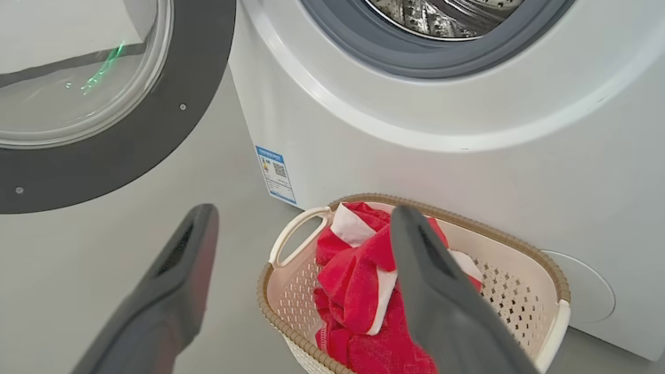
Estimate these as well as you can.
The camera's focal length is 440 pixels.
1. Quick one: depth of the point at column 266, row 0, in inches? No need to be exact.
Maybe 22 in.
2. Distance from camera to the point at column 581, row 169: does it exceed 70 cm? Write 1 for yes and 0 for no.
0
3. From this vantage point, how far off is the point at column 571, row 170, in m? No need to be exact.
Approximately 0.42 m.
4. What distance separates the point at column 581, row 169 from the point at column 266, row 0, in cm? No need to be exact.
Approximately 40 cm.
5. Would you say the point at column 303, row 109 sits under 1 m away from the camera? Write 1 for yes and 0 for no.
1
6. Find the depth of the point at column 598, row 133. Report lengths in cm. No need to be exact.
Approximately 38 cm.
